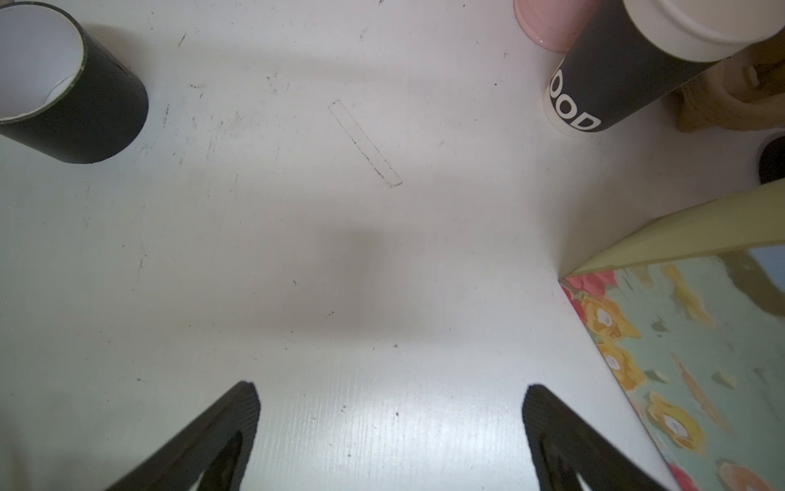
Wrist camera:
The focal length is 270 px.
1. How far away along the pointing direction is the black paper cup near [72, 97] from the gripper fingertips (centimetres)? Round it.
About 14 cm
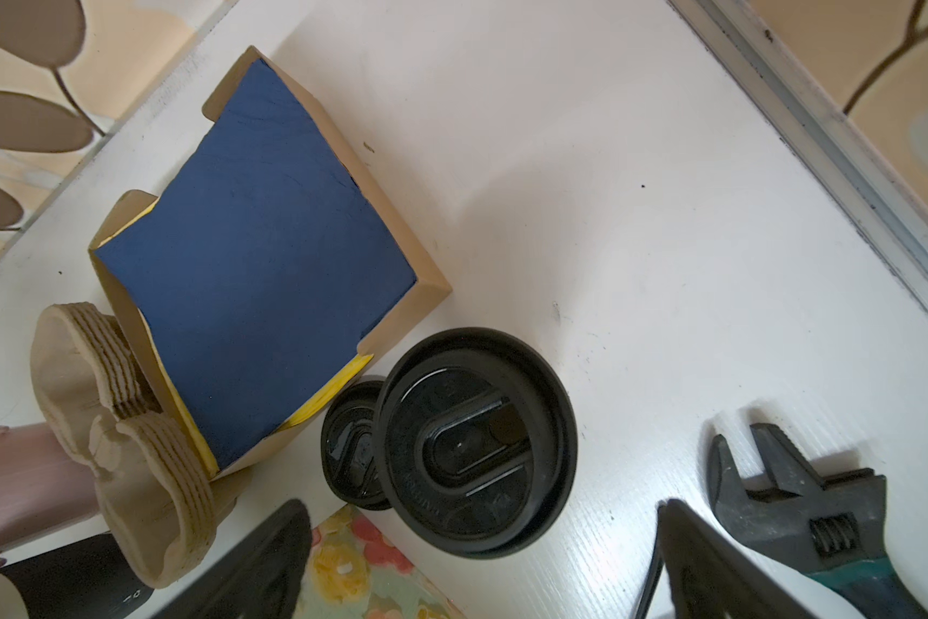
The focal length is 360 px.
2. How far away along the pointing direction is the black lid near [477, 424] from the gripper fingertips (centimetres)? Round it.
About 5 cm
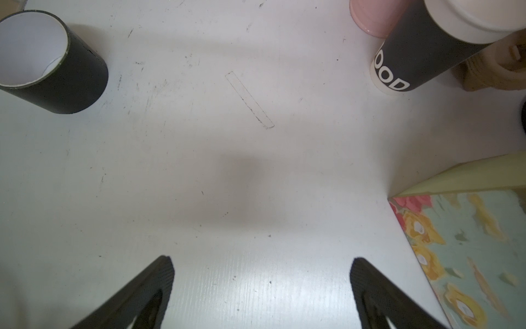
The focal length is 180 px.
3. How far away along the pointing direction is the black paper cup near [53, 72] from the gripper fingertips (centimetres)? Round it.
About 14 cm
